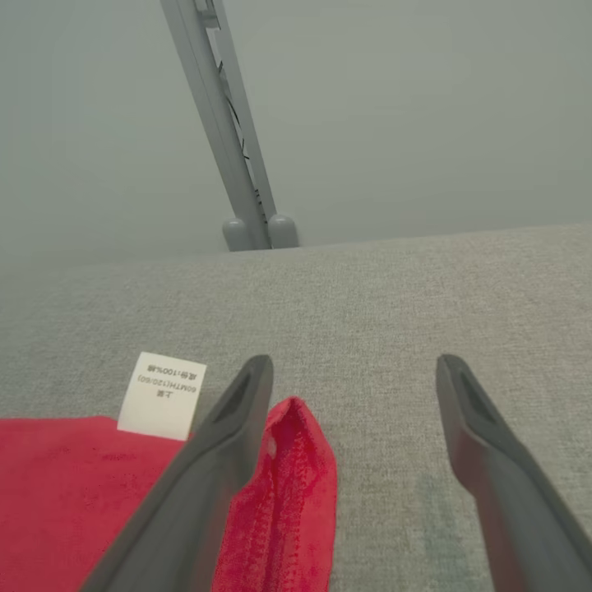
Prompt: For a two-finger grasp, how wide is the label, in centimeters?
Response: The label is roughly 2.5 cm across.

